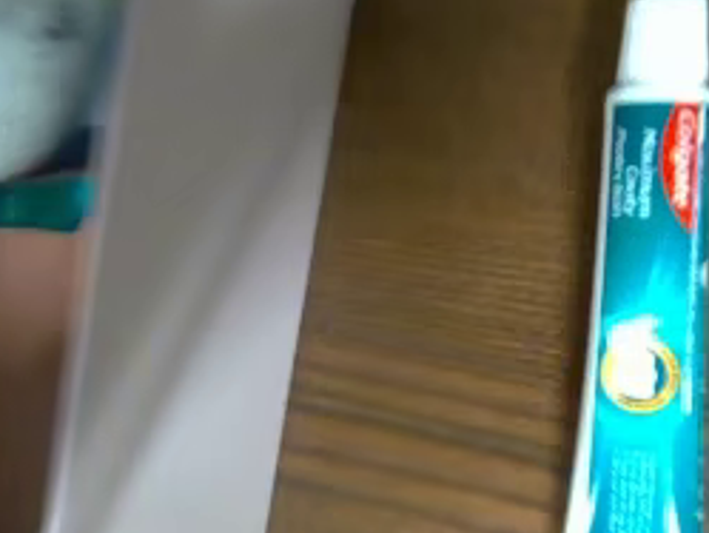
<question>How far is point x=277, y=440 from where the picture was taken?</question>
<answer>Approximately 23.1 cm.</answer>
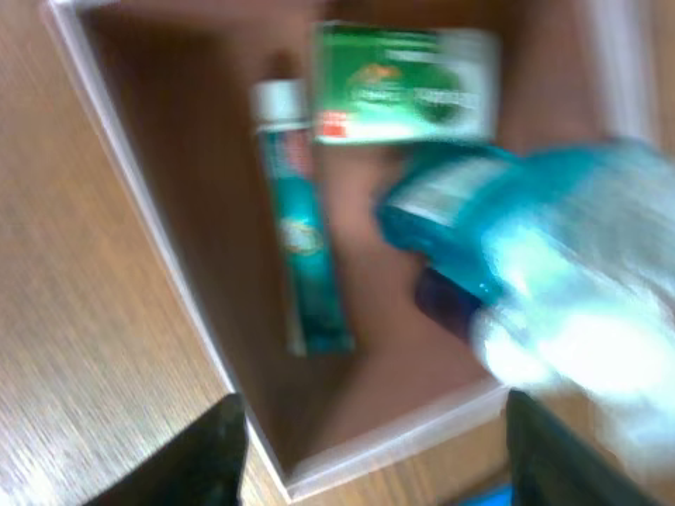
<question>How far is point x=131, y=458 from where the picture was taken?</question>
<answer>Approximately 26.7 cm.</answer>
